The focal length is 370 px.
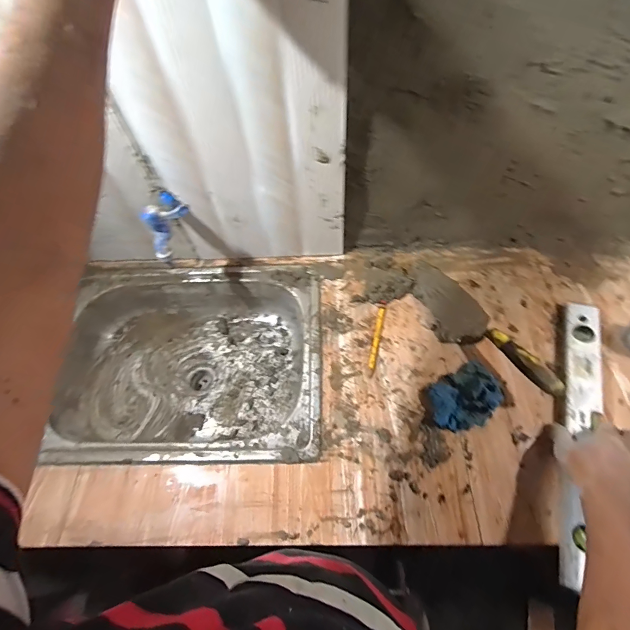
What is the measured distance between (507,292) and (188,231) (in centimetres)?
65.7

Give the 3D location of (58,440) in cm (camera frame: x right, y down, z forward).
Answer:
(-44.4, 21.8, 63.4)

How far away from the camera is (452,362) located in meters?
0.659

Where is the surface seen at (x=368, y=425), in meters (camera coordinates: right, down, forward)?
(0.089, 0.184, 0.610)

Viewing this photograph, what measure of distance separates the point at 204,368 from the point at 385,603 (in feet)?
1.899

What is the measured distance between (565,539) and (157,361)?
0.810 m

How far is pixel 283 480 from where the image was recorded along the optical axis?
573 millimetres

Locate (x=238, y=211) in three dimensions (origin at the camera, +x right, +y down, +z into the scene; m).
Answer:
(-0.148, -0.200, 0.708)

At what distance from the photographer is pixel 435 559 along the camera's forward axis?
3.637 feet

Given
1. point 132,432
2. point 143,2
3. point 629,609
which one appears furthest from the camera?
point 132,432

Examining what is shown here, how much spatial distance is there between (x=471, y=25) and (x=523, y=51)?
0.089m

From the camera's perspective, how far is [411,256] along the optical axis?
2.584 ft

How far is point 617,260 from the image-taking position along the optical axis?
0.760m

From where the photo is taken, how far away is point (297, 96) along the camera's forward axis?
1.678ft

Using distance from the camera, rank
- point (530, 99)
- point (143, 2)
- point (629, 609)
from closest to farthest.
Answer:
1. point (629, 609)
2. point (143, 2)
3. point (530, 99)

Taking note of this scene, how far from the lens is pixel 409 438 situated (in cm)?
59.5

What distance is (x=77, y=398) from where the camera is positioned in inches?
30.18

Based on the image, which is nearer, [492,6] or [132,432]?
[492,6]

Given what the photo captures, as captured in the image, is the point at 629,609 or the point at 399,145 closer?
the point at 629,609

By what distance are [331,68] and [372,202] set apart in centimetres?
27.3

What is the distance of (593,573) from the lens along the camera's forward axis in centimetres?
40.7

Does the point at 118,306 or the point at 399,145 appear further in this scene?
the point at 118,306

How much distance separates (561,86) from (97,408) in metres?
1.006
